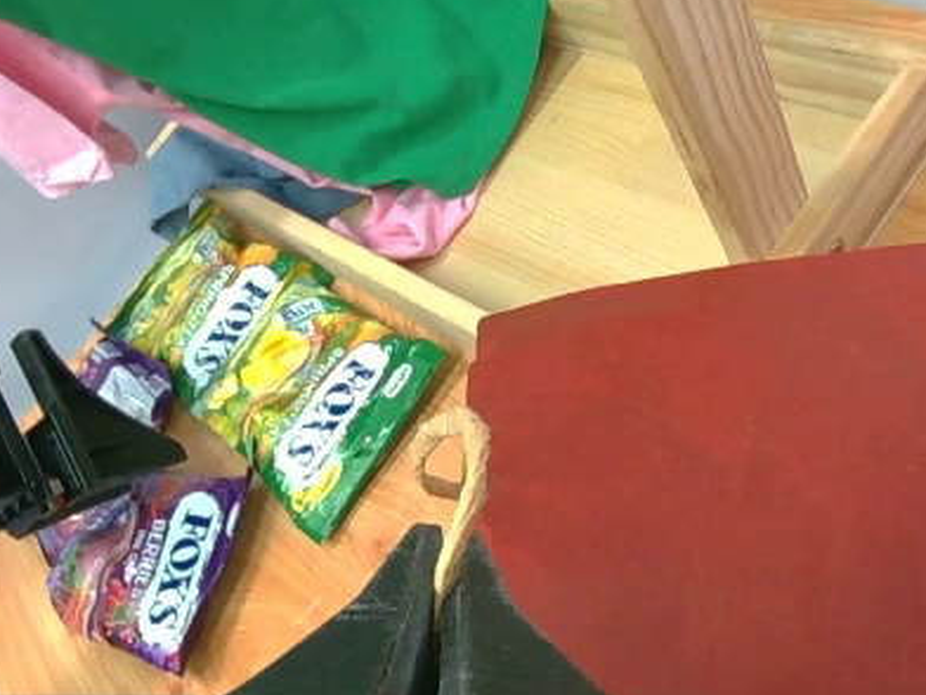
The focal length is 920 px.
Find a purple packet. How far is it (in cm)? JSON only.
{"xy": [131, 587], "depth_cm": 58.9}
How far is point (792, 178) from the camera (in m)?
0.422
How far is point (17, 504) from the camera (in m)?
0.533
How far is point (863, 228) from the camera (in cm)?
45.8
